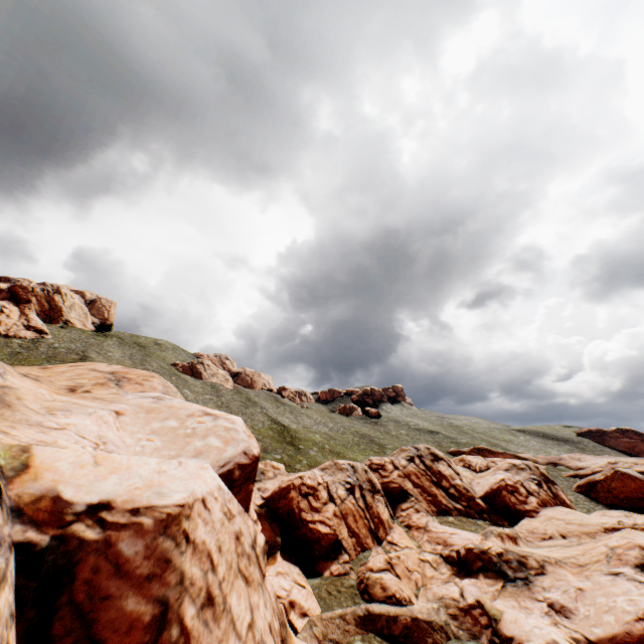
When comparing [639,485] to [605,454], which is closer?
[639,485]

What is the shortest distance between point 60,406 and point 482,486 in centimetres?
5184

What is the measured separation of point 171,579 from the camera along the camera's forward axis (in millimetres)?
7074

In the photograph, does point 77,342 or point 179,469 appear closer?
point 179,469

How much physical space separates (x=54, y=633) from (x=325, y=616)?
22.7 m

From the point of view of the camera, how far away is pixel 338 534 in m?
30.2

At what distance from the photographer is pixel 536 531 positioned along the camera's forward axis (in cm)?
3722

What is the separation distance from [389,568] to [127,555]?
28200 mm

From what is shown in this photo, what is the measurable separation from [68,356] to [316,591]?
6935 cm

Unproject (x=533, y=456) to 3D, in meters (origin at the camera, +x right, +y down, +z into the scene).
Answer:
(47.86, 30.35, 72.75)

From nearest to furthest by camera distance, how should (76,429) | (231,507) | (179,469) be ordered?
(179,469) < (231,507) < (76,429)

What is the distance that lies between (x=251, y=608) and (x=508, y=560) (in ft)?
101

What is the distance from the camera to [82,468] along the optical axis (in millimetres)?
7996

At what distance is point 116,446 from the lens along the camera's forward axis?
43.2 ft

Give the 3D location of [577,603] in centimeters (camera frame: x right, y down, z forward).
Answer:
(1876, 2069, 2369)

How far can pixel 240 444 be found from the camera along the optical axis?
15.3 m

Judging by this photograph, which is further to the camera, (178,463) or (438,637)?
(438,637)

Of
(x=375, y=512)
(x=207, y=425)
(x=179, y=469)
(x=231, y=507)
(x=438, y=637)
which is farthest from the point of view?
(x=375, y=512)

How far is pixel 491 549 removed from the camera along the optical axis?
29.8 meters

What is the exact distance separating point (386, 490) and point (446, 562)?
13061 millimetres

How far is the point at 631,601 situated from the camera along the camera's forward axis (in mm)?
20859

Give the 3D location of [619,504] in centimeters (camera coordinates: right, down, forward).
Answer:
(4591, 2820, 4972)

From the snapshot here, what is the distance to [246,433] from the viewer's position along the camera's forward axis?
16.6 metres
